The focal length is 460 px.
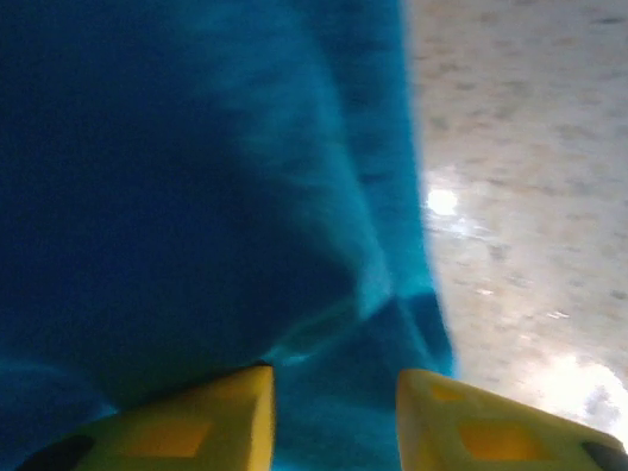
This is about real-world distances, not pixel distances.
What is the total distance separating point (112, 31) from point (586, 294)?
129 millimetres

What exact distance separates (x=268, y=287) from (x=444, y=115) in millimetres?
50

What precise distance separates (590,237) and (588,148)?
0.083 ft

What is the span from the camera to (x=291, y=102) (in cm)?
7.9

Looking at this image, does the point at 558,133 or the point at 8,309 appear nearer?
the point at 8,309

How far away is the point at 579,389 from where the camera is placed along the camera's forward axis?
14.3 cm

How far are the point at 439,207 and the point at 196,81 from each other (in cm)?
5.8

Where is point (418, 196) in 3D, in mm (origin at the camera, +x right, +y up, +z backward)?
(22, 8, -97)

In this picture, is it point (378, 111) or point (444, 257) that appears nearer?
point (378, 111)

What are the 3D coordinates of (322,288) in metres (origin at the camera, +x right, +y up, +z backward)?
(0.002, -0.010, -0.089)

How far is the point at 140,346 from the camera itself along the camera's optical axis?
84 mm

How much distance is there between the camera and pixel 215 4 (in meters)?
0.070

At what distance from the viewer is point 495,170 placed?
102 mm

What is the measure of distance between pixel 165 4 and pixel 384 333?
0.240ft

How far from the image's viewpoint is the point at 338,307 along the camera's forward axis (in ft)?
0.298

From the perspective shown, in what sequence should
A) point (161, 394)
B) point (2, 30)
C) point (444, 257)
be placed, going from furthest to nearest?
1. point (444, 257)
2. point (161, 394)
3. point (2, 30)

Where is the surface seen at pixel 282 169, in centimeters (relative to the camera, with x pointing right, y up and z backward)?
(-0.5, 1.2, -8.1)

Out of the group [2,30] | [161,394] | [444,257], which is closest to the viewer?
[2,30]

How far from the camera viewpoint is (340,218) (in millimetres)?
87

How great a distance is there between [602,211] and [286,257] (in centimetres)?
8.4

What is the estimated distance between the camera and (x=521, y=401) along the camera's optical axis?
0.455 feet

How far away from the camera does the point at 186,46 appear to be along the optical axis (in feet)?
0.237

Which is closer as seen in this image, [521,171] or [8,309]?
[8,309]
